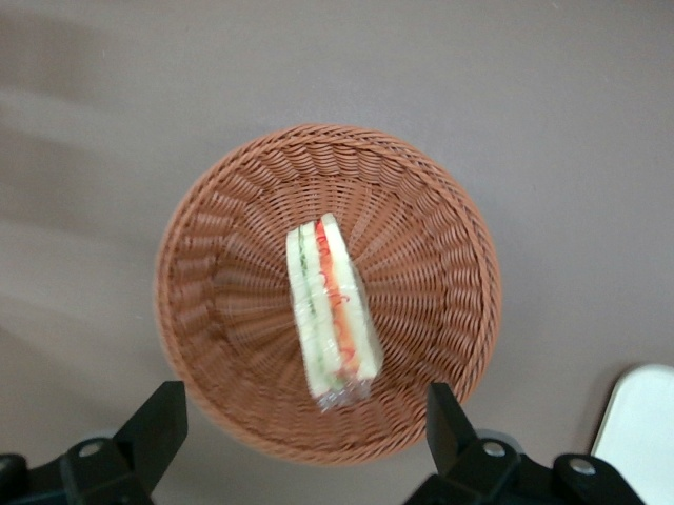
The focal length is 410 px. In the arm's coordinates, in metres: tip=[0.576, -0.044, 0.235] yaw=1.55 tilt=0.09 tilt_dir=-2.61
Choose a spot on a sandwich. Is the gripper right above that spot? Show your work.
Sandwich: pixel (330, 310)
Spot straight below the gripper: (330, 315)
Error right in the image ≈ -0.001 m
Error up in the image ≈ 0.002 m
Image right, in the arm's axes = (cos(yaw), sin(yaw)) = (cos(1.55), sin(1.55)) = (0.021, 1.000)
Image up, in the arm's axes = (-sin(yaw), cos(yaw)) = (-1.000, 0.021)
Move = error right · image right + error up · image up = -0.001 · (0.021, 1.000) + 0.002 · (-1.000, 0.021) = (-0.002, -0.001) m
Goal = tip + move = (0.576, -0.044) + (-0.002, -0.001) = (0.574, -0.045) m
Distance to move = √((-0.002)² + (-0.001)²) = 0.002 m
Lined up (within 0.02 m)? 0.002 < 0.02, so yes
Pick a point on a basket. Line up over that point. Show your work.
Basket: pixel (221, 264)
Spot straight below the gripper: (330, 315)
Error right in the image ≈ -0.110 m
Error up in the image ≈ 0.028 m
Image right, in the arm's axes = (cos(yaw), sin(yaw)) = (cos(1.55), sin(1.55)) = (0.021, 1.000)
Image up, in the arm's axes = (-sin(yaw), cos(yaw)) = (-1.000, 0.021)
Move = error right · image right + error up · image up = -0.110 · (0.021, 1.000) + 0.028 · (-1.000, 0.021) = (-0.030, -0.109) m
Goal = tip + move = (0.576, -0.044) + (-0.030, -0.109) = (0.546, -0.153) m
Distance to move = √((-0.030)² + (-0.109)²) = 0.113 m
Lined up before moving (within 0.02 m)? 0.113 ≥ 0.02, so no
